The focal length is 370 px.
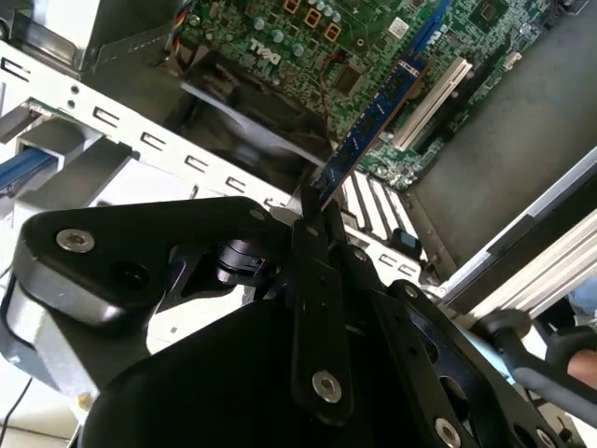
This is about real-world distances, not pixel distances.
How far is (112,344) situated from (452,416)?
6.4 cm

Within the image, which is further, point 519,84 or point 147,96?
point 519,84

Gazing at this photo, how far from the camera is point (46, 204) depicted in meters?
0.229

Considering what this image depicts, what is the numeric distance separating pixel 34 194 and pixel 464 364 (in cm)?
25.4

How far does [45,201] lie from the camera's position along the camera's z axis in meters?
0.230

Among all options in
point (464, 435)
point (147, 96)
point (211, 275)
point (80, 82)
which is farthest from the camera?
point (147, 96)

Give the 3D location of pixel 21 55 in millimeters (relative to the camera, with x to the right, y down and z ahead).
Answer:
(-114, -70, 152)

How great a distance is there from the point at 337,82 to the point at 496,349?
0.411 m

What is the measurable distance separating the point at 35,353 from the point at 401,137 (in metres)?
0.307

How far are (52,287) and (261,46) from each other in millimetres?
274

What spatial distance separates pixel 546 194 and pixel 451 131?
0.489ft

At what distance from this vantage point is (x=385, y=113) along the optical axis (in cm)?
14.3

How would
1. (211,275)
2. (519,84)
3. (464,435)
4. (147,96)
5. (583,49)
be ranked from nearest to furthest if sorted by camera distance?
(464,435)
(211,275)
(147,96)
(583,49)
(519,84)

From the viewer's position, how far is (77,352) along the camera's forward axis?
6.3 centimetres

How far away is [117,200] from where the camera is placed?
14.77 inches

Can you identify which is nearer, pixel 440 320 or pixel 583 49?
pixel 440 320

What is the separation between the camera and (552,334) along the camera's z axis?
85.3cm

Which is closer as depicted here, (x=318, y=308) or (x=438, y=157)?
(x=318, y=308)

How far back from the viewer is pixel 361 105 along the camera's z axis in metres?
0.321

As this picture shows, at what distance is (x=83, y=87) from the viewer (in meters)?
0.159

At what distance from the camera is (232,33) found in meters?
0.286

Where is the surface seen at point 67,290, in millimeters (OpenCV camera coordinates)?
(-41, 12, 65)

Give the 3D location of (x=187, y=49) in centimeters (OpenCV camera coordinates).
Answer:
(-8.1, -12.8, 27.1)
